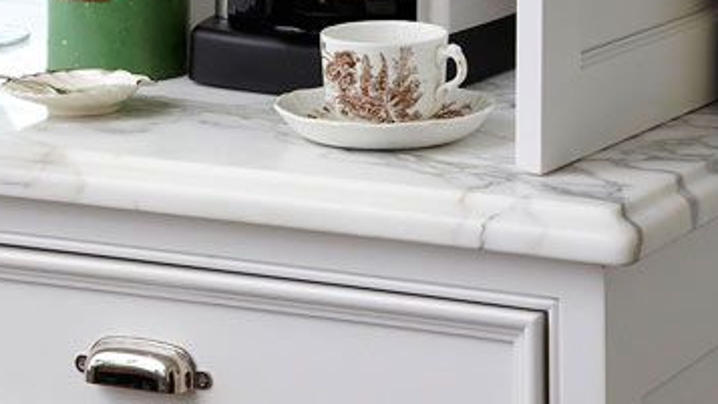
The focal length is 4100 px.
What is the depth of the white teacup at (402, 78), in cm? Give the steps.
Endpoints: (321, 71), (467, 71)
Real span ≈ 9.7 cm
Span in the image = 467 - 321 = 146 px
Distance = focal length · real span / span in the image = 4100 · 9.7 / 146 = 272.4 cm
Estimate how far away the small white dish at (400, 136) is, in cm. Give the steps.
Endpoints: (273, 108), (491, 112)
Real span ≈ 14.3 cm
Span in the image = √((491 - 273)² + (112 - 108)²) = 218 px
Distance = focal length · real span / span in the image = 4100 · 14.3 / 218 = 268.9 cm
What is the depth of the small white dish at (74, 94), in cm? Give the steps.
Endpoints: (2, 94), (149, 81)
Real span ≈ 10.1 cm
Span in the image = √((149 - 2)² + (94 - 81)²) = 148 px
Distance = focal length · real span / span in the image = 4100 · 10.1 / 148 = 279.8 cm
